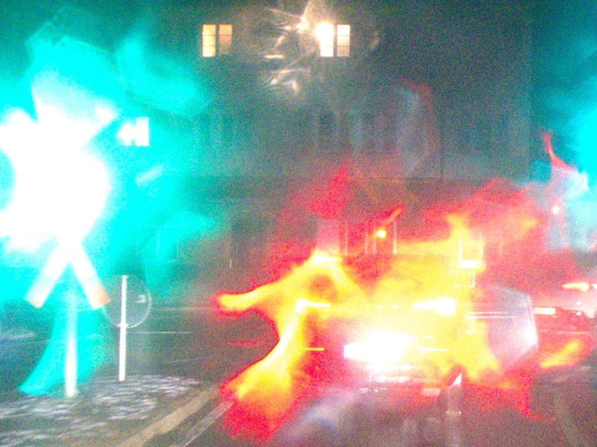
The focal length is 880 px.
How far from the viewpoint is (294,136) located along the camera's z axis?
30.6m

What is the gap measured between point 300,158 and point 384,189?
10.1 feet

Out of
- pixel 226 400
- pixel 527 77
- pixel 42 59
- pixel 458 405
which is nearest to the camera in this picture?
pixel 458 405

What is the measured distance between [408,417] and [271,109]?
2347 cm

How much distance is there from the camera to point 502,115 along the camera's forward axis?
30.2m

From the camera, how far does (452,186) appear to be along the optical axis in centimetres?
3040

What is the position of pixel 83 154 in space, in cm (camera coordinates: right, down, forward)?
(-758, -230, 3161)

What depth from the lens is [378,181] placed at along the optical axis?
99.8ft

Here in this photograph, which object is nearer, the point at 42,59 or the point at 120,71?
the point at 42,59

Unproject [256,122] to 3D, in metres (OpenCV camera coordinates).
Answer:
(-1.47, -3.37, 31.03)

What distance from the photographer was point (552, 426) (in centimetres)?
819

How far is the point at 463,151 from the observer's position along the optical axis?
1192 inches

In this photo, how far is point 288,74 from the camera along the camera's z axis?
31015 mm

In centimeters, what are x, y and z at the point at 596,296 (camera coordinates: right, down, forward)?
(537, 125, 1552)

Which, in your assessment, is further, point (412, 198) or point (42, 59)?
point (412, 198)

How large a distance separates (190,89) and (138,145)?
2.64m

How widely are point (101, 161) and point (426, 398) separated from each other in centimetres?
2510

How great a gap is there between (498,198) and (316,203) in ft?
20.8

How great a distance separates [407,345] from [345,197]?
22.5 m

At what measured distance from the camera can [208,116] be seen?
3141 centimetres

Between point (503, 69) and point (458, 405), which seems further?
point (503, 69)

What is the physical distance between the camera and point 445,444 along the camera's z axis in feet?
25.1

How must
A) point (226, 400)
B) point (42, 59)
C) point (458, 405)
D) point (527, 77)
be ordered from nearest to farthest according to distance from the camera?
point (458, 405) < point (226, 400) < point (42, 59) < point (527, 77)
